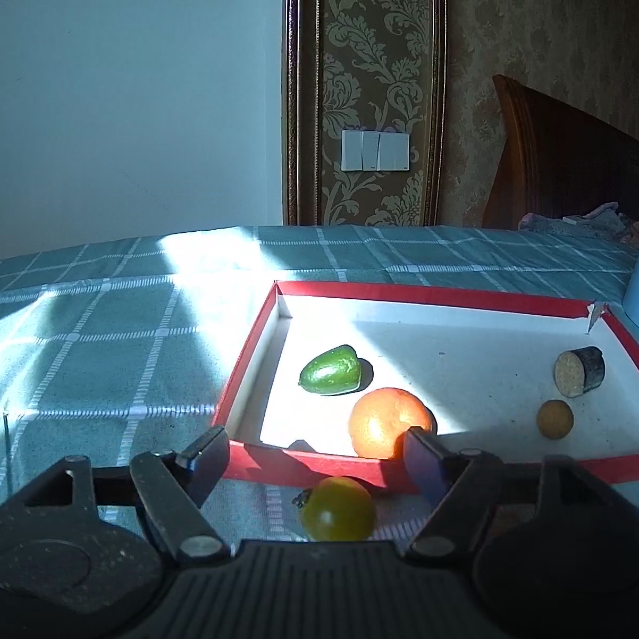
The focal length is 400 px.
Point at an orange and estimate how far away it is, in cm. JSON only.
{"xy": [389, 422], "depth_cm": 20.0}
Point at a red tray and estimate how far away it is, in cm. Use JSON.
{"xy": [637, 356], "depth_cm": 25.6}
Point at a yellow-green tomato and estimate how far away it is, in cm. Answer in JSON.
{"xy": [338, 508], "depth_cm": 15.9}
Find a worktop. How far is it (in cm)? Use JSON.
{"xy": [62, 339], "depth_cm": 31.4}
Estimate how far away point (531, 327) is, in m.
0.331
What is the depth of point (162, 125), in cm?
64.2
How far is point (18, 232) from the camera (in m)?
0.622
